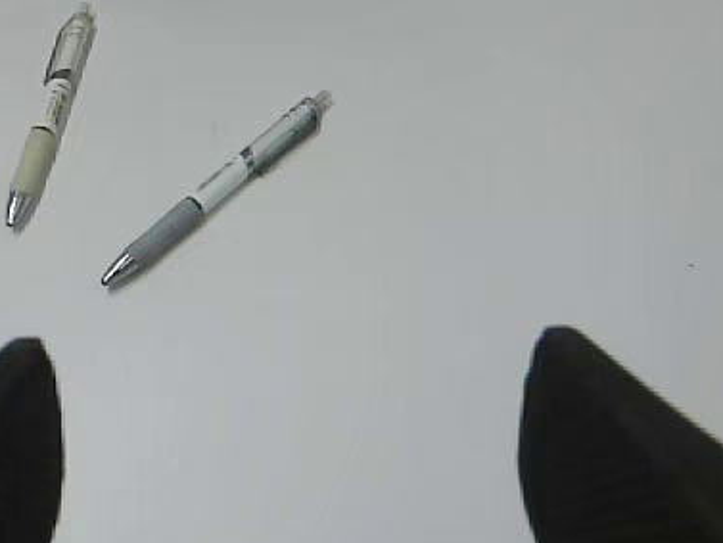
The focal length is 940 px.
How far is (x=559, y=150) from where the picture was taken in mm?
438

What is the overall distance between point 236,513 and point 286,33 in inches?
9.84

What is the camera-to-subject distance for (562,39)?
0.479 metres

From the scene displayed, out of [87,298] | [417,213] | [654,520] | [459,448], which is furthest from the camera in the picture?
[417,213]

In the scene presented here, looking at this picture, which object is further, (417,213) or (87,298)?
(417,213)

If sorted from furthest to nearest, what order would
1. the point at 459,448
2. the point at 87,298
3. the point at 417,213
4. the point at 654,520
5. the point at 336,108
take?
1. the point at 336,108
2. the point at 417,213
3. the point at 87,298
4. the point at 459,448
5. the point at 654,520

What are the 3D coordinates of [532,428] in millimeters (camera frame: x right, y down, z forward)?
(21, 19, 120)

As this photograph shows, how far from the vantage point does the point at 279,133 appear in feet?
1.404

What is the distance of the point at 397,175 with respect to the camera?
42.6 cm

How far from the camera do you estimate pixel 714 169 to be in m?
0.434

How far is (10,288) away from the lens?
38.6 centimetres

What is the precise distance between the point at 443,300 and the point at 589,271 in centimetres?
6.3

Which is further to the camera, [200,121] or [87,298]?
[200,121]

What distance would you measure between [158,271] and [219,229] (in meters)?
0.033

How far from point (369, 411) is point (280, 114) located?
15.9cm

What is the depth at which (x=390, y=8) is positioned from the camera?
0.490m

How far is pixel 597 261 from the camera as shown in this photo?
1.324 ft

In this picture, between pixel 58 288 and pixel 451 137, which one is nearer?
pixel 58 288

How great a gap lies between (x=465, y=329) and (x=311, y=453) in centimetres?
8.1

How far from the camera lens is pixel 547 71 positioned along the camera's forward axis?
18.36 inches

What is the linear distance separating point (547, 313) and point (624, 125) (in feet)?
0.375

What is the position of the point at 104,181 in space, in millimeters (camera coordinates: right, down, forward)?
(-117, -41, 419)

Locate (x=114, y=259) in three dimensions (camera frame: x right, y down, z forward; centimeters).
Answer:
(-10.5, -0.5, 39.6)
